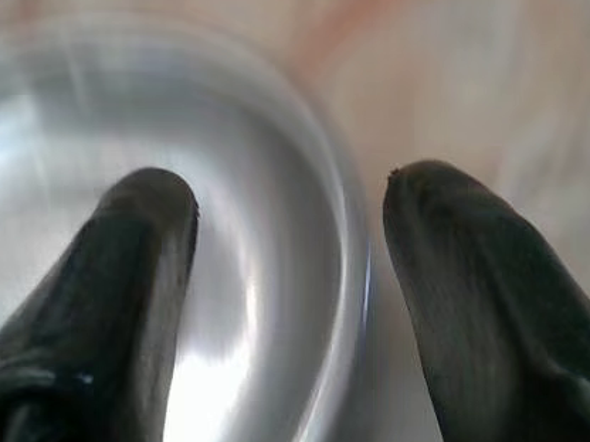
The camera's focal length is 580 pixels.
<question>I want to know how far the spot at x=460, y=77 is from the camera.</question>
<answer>Around 20.7 centimetres.</answer>
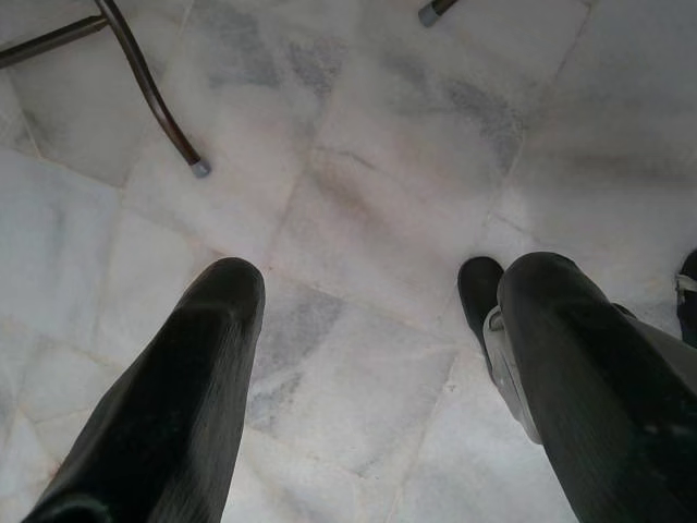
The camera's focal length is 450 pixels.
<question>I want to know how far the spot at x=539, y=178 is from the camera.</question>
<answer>Around 57.9 centimetres.</answer>
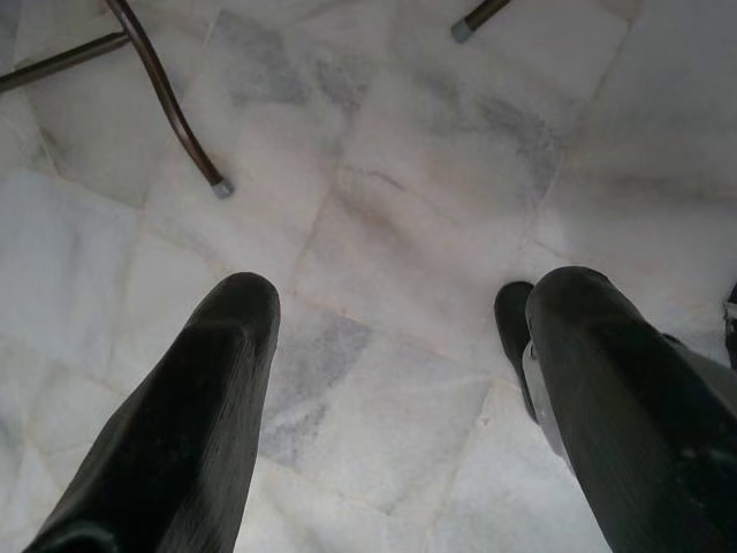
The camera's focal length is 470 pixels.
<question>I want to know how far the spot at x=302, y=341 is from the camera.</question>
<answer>Around 64.4 centimetres.</answer>
